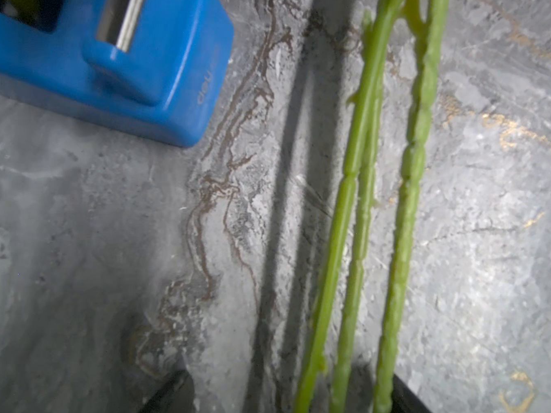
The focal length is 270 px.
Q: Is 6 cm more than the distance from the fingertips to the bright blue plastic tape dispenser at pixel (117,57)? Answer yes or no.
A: no
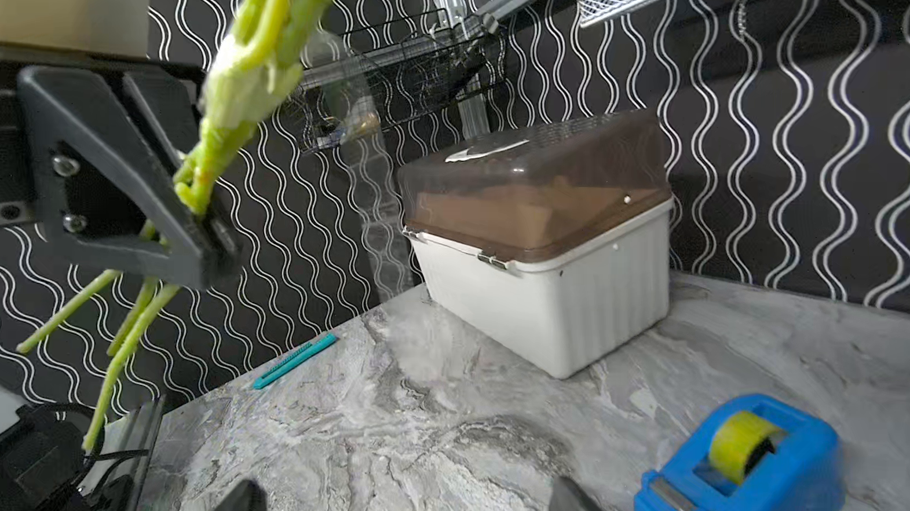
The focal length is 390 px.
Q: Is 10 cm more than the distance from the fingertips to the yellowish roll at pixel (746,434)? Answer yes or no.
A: no
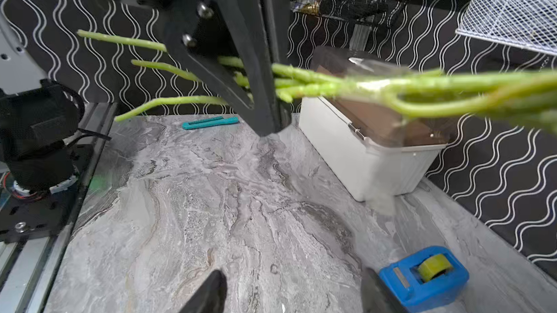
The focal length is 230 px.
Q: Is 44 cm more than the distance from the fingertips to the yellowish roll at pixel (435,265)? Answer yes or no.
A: yes
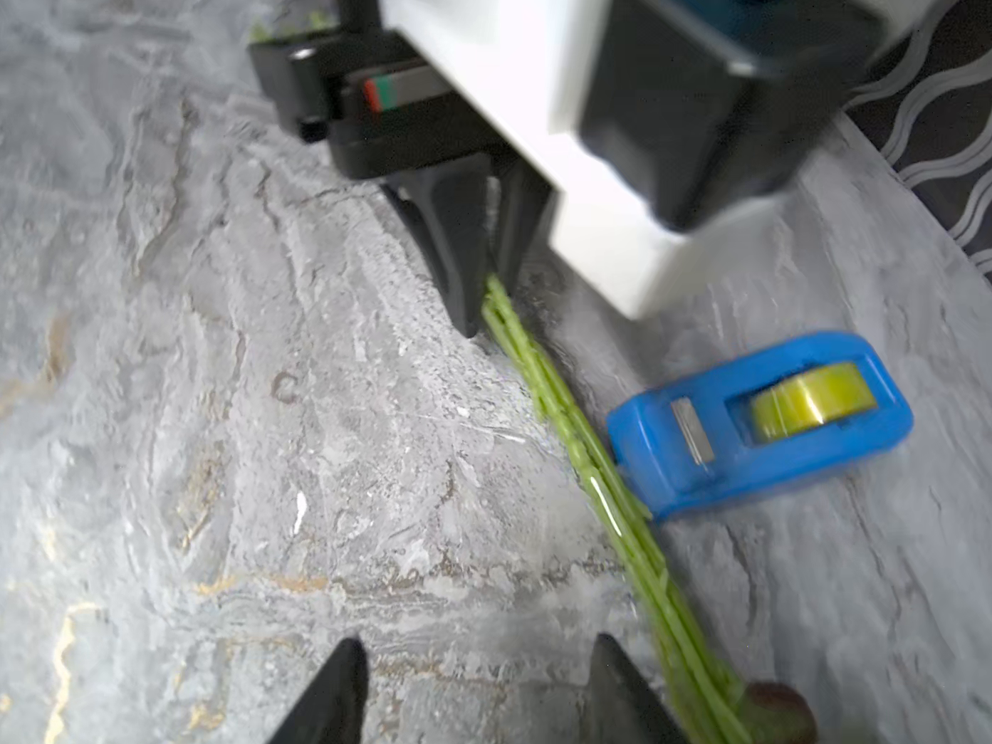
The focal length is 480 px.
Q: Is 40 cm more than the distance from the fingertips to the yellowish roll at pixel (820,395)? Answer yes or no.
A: yes
